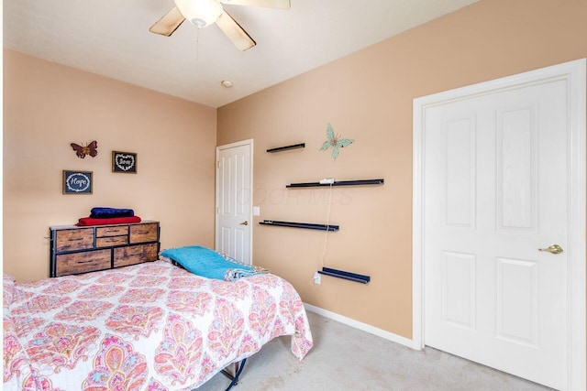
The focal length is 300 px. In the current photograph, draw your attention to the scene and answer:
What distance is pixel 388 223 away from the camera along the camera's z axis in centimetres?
267

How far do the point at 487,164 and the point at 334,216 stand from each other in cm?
137

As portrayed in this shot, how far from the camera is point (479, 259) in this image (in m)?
2.29

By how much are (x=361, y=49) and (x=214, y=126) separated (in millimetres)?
2477

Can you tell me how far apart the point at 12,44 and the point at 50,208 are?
5.10ft

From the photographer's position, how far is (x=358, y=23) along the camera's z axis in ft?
8.16

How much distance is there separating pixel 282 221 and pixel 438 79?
2.11 metres

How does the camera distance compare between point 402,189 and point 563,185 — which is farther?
point 402,189

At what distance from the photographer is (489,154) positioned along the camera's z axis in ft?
7.36

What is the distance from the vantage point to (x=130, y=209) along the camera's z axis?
350 cm

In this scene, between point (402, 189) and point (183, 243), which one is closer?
point (402, 189)

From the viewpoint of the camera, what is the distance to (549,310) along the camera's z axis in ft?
6.63

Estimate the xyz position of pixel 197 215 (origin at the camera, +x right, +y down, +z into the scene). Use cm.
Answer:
(-136, 29, 430)

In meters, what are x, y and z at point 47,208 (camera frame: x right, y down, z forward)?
(-2.49, 0.13, 3.06)

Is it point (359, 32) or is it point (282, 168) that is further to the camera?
point (282, 168)

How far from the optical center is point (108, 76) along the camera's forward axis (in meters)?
3.45

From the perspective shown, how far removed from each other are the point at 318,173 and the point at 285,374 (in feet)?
6.07

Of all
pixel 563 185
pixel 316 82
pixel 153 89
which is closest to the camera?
pixel 563 185

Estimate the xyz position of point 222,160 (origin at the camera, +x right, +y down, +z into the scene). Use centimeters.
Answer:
(-103, -50, 439)

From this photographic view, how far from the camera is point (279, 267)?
3559 mm

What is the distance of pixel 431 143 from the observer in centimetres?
249

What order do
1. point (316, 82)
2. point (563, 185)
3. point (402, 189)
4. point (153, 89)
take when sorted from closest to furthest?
point (563, 185), point (402, 189), point (316, 82), point (153, 89)

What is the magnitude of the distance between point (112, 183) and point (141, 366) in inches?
102
